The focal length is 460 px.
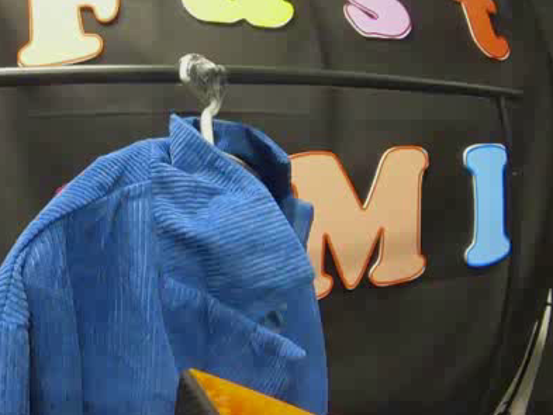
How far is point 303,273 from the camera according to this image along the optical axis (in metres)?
0.247

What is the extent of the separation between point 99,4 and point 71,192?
27.76 inches

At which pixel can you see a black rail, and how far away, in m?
(35, 79), 0.287 m

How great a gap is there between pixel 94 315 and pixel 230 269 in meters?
0.076

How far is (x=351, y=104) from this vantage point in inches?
33.81

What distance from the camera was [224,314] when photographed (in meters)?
0.240

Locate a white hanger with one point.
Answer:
(207, 111)

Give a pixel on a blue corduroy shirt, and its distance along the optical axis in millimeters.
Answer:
[132,360], 216 millimeters

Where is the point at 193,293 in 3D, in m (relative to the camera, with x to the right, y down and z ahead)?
(-0.043, 0.053, 0.239)

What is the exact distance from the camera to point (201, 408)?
5.04 inches

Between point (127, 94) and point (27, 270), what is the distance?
635 millimetres

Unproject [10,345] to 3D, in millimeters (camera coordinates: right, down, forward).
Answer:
(-103, 69, 154)

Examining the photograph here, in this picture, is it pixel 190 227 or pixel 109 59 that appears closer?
pixel 190 227

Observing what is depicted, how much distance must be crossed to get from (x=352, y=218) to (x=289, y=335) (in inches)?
23.08

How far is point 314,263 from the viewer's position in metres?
0.795

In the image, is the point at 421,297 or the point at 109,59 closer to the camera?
the point at 109,59

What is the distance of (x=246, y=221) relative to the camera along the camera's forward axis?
0.246m

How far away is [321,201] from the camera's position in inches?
31.59

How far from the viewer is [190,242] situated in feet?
0.774

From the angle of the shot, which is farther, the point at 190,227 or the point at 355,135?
the point at 355,135
